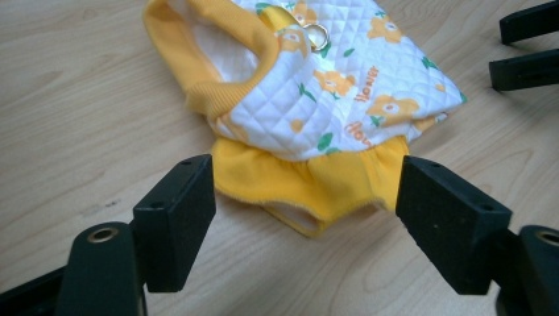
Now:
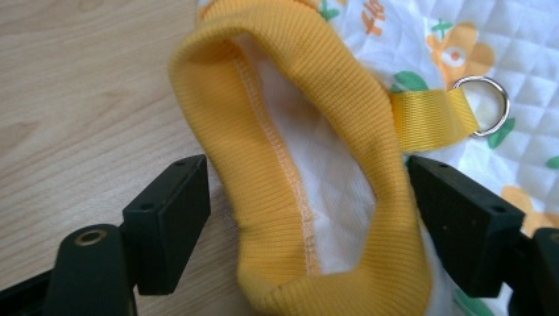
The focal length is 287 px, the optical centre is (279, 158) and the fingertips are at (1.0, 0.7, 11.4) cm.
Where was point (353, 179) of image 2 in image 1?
[245, 61]
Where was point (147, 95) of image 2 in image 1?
[127, 55]
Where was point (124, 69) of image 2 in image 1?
[113, 44]
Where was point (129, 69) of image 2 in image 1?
[116, 44]
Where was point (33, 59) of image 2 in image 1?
[57, 43]
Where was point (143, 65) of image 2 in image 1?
[124, 41]
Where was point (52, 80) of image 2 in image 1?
[69, 52]
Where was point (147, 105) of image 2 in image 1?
[128, 59]
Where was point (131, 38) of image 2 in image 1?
[116, 30]
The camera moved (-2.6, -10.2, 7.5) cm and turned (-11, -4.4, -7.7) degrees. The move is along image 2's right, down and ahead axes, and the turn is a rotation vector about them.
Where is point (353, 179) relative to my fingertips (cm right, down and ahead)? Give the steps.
Same point in image 1: (245, 61)
Lens distortion: small
Without the rotation = (245, 61) rotated by (11, 4.4, 7.7) degrees = (283, -7)
Parallax in y = -7 − 179 = -186 px
Pixels from centre = -7 − 158 = -165 px
Depth = (focal length × move down − pixels from centre × move ahead) / parallax = (287 × (-10.2) − (-165) × 7.5) / (-186) = (-2927.4 − (-1237.5)) / (-186) = -1689.9 / (-186) = 9.1 cm
Right of the camera = (x − centre x) × depth / focal length = (353 − 279) × 9.1 / 287 = 2.3 cm
Down from the camera = (y − centre y) × depth / focal length = (179 − 158) × 9.1 / 287 = 0.7 cm
From the fingertips = (right, down, depth) − fingertips = (2.3, 0.7, 9.1) − (1.0, 0.7, 11.4) = (1.3, 0.0, -2.3) cm
Would the fingertips close on that exact spot? yes
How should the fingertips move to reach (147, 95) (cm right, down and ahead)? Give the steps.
Same point in image 1: (127, 55)
Lens distortion: small
Without the rotation = (127, 55) rotated by (11, 4.4, 7.7) degrees = (160, -27)
Parallax in y = -27 − 95 = -122 px
Pixels from centre = -27 − 158 = -185 px
Depth = (focal length × move down − pixels from centre × move ahead) / parallax = (287 × (-10.2) − (-185) × 7.5) / (-122) = (-2927.4 − (-1387.5)) / (-122) = -1539.9 / (-122) = 12.6 cm
Right of the camera = (x − centre x) × depth / focal length = (147 − 279) × 12.6 / 287 = -5.8 cm
Down from the camera = (y − centre y) × depth / focal length = (95 − 158) × 12.6 / 287 = -2.8 cm
From the fingertips = (right, down, depth) − fingertips = (-5.8, -2.8, 12.6) − (1.0, 0.7, 11.4) = (-6.8, -3.5, 1.2) cm
Would the fingertips close on that exact spot? no
